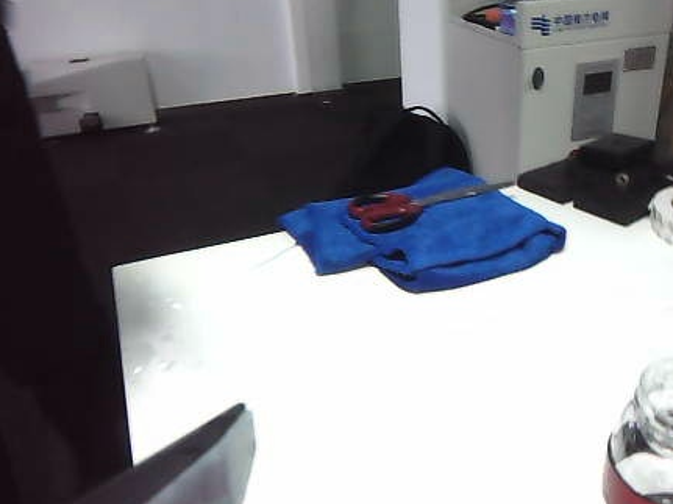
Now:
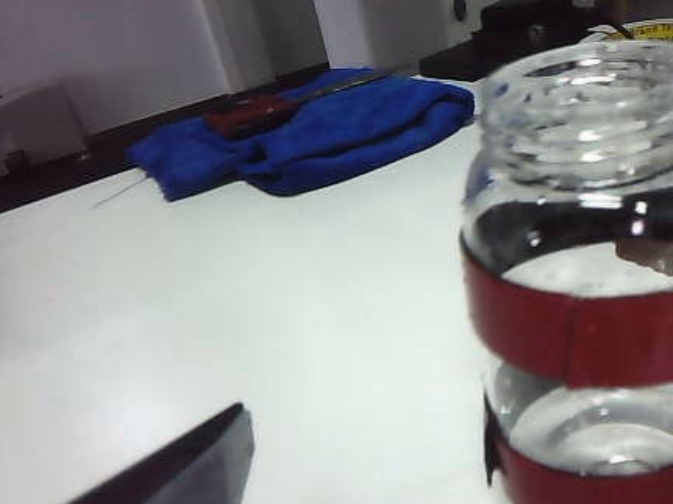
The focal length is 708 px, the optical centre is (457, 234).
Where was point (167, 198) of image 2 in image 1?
[317, 273]
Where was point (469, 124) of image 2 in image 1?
[557, 253]
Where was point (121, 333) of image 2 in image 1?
[300, 395]
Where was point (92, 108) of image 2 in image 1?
[169, 85]
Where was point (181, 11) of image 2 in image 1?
[268, 10]
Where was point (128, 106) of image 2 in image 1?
[202, 89]
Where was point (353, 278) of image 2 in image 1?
[471, 386]
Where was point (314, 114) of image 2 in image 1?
[442, 228]
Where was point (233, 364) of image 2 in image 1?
[388, 442]
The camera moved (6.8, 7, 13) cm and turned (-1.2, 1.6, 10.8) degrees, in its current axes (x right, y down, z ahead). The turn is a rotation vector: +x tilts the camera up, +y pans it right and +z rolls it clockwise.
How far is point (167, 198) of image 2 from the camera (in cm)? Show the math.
Same point in image 1: (317, 273)
Lens distortion: small
Without the rotation = (317, 273) rotated by (1.2, -1.6, -10.8) degrees = (305, 286)
Parallax in x = 305 - 167 = 138 px
Pixels from centre = 305 - 457 = -152 px
Depth = (focal length × move right - pixels from centre × move ahead) / parallax = (708 × 6.8 - (-152) × 13) / 138 = (4814.4 - (-1976)) / 138 = 6790.4 / 138 = 49.2 cm
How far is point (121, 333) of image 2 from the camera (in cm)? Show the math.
Same point in image 1: (300, 395)
Lens distortion: small
Without the rotation = (300, 395) rotated by (1.2, -1.6, -10.8) degrees = (312, 409)
Parallax in x = 312 - 121 = 191 px
Pixels from centre = 312 - 457 = -145 px
Depth = (focal length × move right - pixels from centre × move ahead) / parallax = (708 × 6.8 - (-145) × 13) / 191 = (4814.4 - (-1885)) / 191 = 6699.4 / 191 = 35.1 cm
